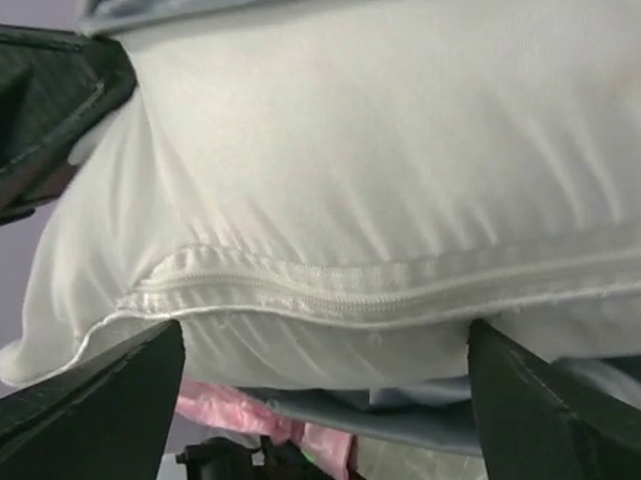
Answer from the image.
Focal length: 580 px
[request] Find the distance between point x=197, y=248 and the camera.
A) 64.9 cm
B) 31.0 cm
C) 14.8 cm
[reply] C
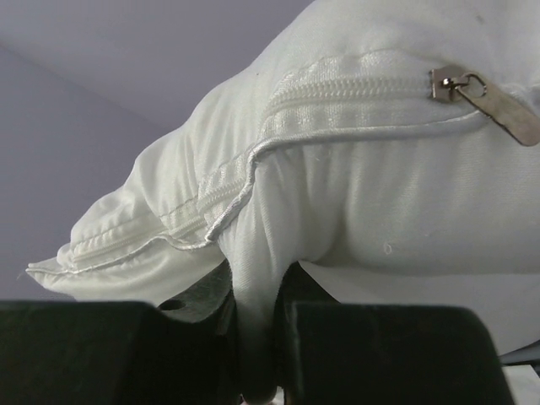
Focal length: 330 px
[request] Find the distance between point x=11, y=195 and the camera.
A) 70.3 cm
B) 46.2 cm
C) 106.9 cm
[reply] A
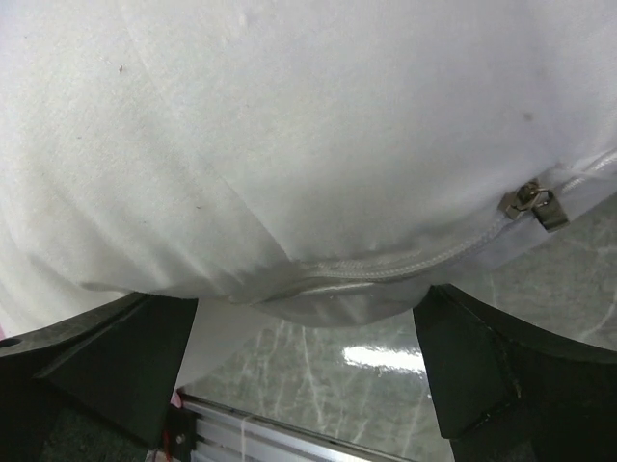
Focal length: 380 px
[request] Find the distance between point x=361, y=158 and the camera.
A) 20.3 cm
B) 31.3 cm
C) 13.1 cm
D) 8.5 cm
[reply] D
